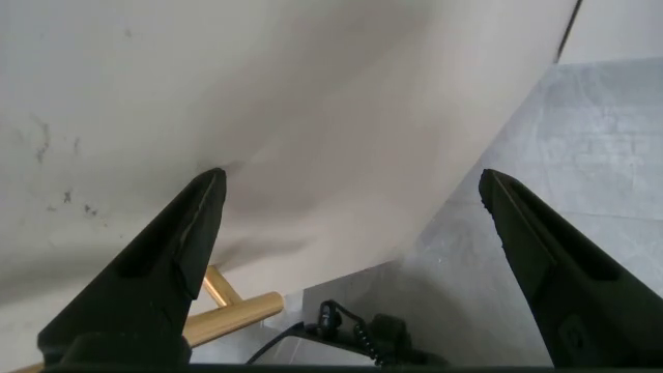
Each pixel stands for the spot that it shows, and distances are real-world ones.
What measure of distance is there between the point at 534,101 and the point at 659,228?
276 millimetres

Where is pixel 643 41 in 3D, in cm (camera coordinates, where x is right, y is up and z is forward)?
(42.1, 19.4, 45.2)

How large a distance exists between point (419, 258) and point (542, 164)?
0.28m

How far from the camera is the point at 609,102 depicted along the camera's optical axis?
1.852ft

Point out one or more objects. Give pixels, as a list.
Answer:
- handle [233, 311]

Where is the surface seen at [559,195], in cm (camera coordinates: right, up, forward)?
(39.9, -1.6, 58.5)

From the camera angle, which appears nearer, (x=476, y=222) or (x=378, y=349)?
(x=378, y=349)

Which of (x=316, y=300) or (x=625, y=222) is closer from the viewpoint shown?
(x=625, y=222)

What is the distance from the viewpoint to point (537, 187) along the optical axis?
0.60 m

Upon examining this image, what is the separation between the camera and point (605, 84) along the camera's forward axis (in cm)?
56.8

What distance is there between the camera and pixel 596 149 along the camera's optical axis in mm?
567

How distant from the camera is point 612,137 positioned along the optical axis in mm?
558

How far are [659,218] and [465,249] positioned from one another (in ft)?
0.95

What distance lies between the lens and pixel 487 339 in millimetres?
613

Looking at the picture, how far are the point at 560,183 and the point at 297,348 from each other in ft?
1.71

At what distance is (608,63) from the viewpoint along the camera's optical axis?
569 millimetres

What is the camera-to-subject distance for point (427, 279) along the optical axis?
26.45 inches
